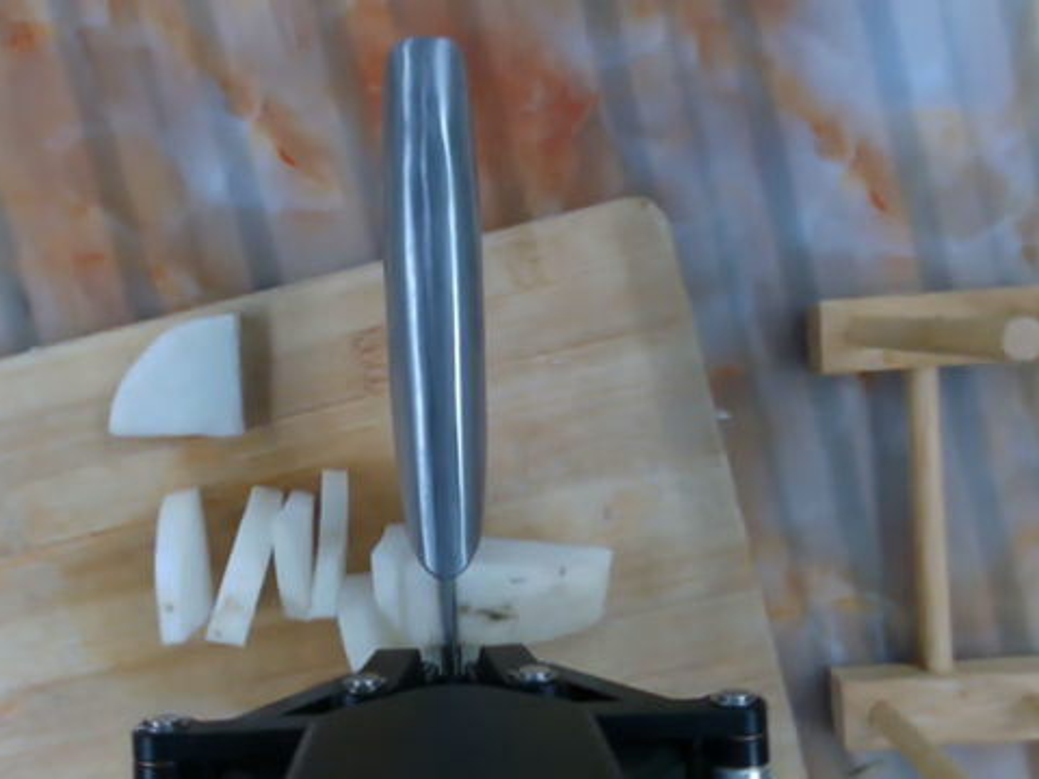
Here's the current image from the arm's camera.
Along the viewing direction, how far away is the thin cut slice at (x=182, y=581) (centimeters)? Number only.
26.8
